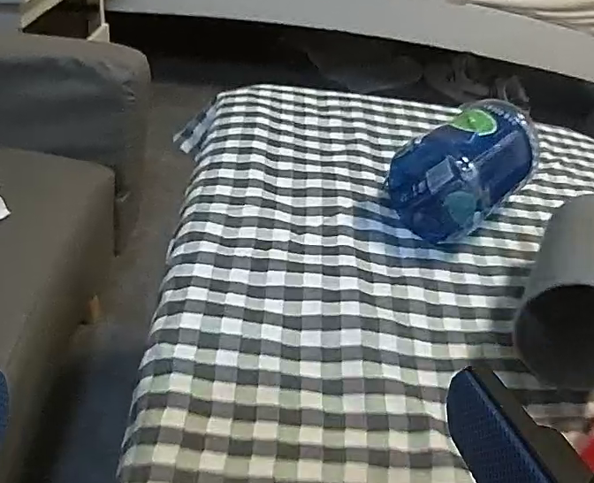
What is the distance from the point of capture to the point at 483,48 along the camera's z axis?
1.32m

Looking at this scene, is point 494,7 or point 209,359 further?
point 494,7

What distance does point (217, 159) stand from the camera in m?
0.37

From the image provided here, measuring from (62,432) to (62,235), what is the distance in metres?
0.31

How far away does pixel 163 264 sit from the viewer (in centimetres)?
98.4

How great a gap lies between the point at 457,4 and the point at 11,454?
1338 millimetres

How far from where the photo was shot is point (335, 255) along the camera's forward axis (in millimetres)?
315

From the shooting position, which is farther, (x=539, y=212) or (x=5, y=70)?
(x=5, y=70)

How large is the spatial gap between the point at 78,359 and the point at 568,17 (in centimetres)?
141.0

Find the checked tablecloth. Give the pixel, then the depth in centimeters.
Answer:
(317,404), 24.1 centimeters

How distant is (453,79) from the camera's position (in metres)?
1.64

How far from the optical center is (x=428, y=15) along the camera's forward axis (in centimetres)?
128.1

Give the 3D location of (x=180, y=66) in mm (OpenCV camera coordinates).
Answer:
(-350, -536, 1582)

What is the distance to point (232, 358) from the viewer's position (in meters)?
0.25

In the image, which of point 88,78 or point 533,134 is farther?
point 88,78

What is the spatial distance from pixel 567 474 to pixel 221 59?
67.85 inches

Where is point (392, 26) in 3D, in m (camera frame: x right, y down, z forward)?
(0.257, -0.545, 1.305)

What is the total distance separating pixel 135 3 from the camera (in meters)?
1.29

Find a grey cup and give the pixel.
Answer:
(585, 289)
